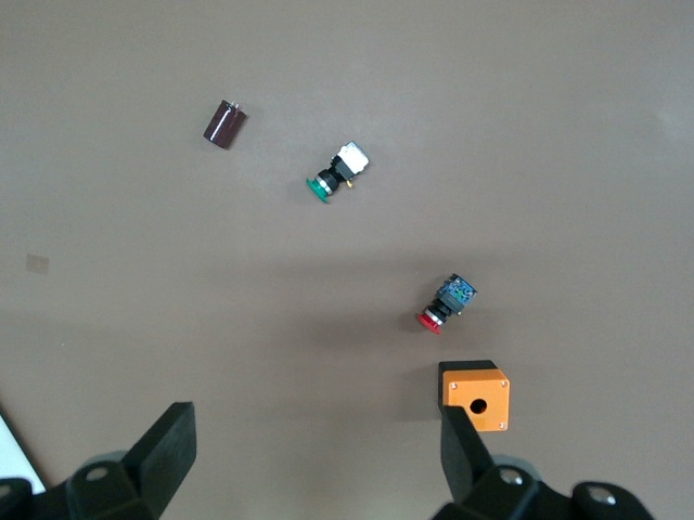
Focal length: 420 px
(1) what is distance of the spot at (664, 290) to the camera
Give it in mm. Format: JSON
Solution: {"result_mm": 566}
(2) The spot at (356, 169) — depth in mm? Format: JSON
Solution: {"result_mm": 514}
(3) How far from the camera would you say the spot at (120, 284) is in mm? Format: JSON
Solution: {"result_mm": 566}
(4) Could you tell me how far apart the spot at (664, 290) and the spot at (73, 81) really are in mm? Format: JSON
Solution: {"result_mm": 820}
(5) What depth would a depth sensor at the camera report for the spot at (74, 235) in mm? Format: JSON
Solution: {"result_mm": 554}
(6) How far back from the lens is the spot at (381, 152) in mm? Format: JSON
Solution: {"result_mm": 535}
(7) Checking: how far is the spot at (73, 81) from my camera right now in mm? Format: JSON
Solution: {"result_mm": 520}
